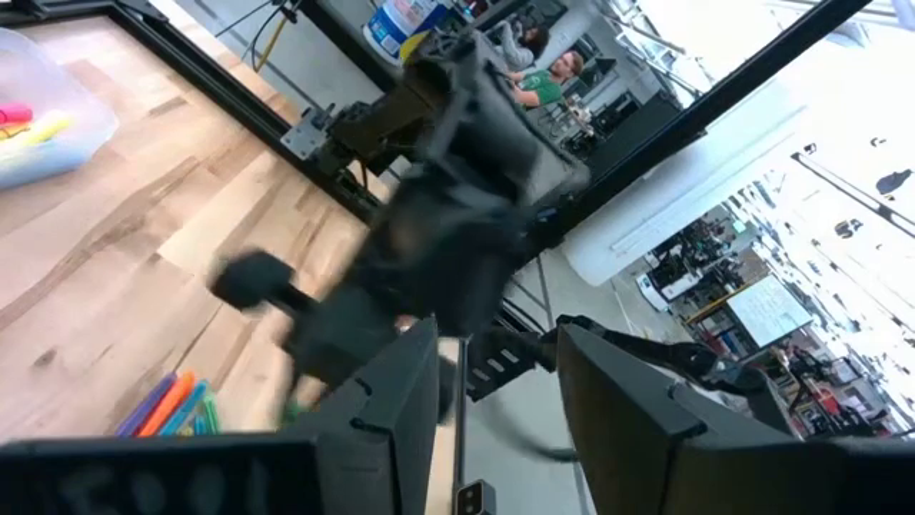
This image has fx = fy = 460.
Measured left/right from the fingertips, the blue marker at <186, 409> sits 24.3 centimetres to the left.
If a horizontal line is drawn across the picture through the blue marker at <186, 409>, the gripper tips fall above it.
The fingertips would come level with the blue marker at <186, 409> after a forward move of 22.4 centimetres.
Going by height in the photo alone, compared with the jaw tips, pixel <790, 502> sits lower.
